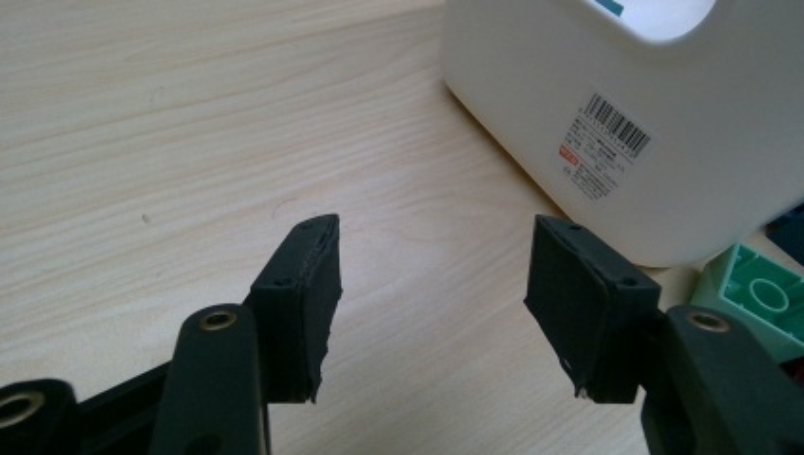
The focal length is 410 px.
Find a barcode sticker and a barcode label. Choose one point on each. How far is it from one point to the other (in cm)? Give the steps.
Barcode sticker: pixel (603, 146), depth ≈ 14.4 cm
Barcode label: pixel (602, 110), depth ≈ 13.8 cm
Difference across the image ≈ 1.2 cm
Depth difference = 14.4 − 13.8 = 0.6 cm
Total distance = √(difference across the image² + depth difference²) = √(1.2² + 0.6²) = 1.3 cm
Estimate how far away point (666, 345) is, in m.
0.068
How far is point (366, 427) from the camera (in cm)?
13.4
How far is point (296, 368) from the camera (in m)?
0.072
